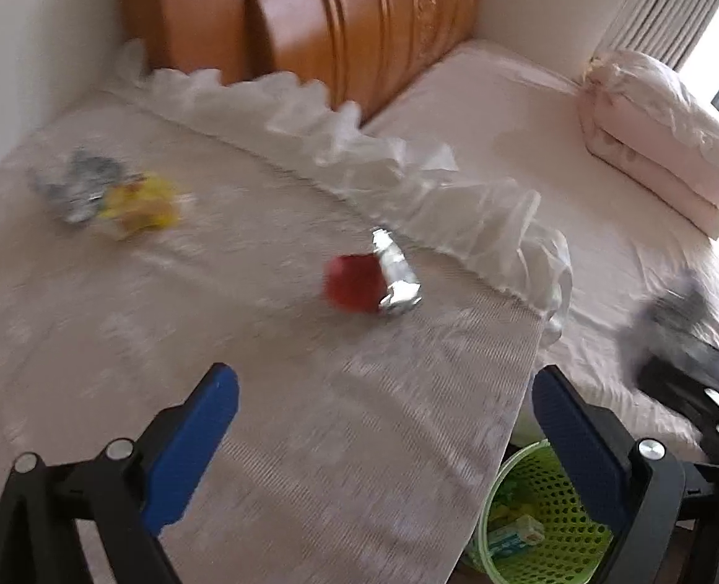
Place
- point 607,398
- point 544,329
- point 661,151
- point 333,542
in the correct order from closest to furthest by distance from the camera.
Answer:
point 333,542
point 544,329
point 607,398
point 661,151

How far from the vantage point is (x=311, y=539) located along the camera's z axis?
6.59 inches

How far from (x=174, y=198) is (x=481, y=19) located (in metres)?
1.666

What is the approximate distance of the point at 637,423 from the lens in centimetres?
54.0

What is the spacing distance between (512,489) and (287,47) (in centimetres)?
87.4

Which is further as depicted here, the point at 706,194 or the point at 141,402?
the point at 706,194

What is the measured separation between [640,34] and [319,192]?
205.8 cm

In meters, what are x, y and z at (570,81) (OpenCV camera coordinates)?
(0.909, -0.910, 1.287)

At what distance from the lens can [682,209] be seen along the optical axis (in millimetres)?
922

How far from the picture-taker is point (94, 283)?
0.727 feet

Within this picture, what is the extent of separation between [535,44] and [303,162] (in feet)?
5.207

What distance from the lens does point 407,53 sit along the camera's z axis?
0.821 m

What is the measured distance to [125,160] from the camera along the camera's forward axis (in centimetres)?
28.7

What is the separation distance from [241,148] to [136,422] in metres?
0.230

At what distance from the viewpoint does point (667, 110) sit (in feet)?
2.443

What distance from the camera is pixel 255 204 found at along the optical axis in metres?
0.271

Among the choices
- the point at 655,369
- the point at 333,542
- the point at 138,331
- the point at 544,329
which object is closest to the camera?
the point at 655,369

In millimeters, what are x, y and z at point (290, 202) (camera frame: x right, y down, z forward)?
(-52, -66, 275)

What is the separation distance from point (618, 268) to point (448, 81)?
747 mm

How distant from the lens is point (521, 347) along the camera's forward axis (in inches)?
9.39

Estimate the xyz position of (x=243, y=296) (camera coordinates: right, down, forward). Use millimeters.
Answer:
(-73, 3, 233)

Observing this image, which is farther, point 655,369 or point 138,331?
point 138,331

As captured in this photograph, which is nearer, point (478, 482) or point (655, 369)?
point (655, 369)
